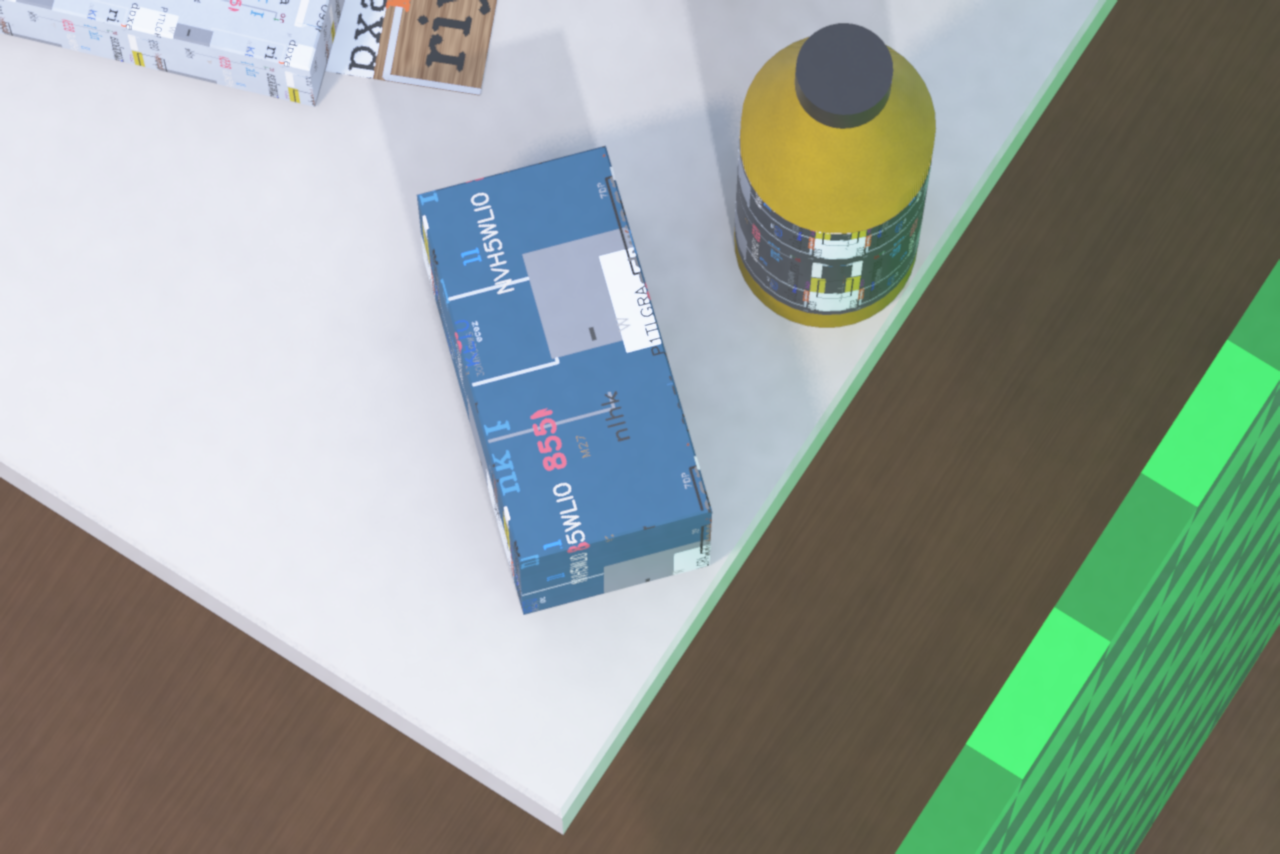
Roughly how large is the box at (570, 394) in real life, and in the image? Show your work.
Actual span ≈ 14.2 cm
Endpoints: (508, 171), (624, 587)
Apparent span = √((624 - 508)² + (587 - 171)²) = 432 px
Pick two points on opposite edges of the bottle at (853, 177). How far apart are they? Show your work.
Actual span ≈ 6.0 cm
Endpoints: (738, 163), (927, 187)
Apparent span = √((927 - 738)² + (187 - 163)²) = 191 px
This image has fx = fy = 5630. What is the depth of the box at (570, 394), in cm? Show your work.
Depth = focal length · actual span / apparent span = 5630 · 14.2 / 432 = 185.1 cm
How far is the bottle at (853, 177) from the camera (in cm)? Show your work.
Depth = focal length · actual span / apparent span = 5630 · 6.0 / 191 = 176.9 cm
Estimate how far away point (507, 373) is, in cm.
180.4
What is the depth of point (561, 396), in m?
1.802
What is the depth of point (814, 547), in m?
2.785
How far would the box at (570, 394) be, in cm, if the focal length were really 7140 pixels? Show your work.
Depth = focal length · actual span / apparent span = 7140 · 14.2 / 432 = 234.7 cm
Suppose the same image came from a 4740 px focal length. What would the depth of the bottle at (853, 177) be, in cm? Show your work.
Depth = focal length · actual span / apparent span = 4740 · 6.0 / 191 = 148.9 cm
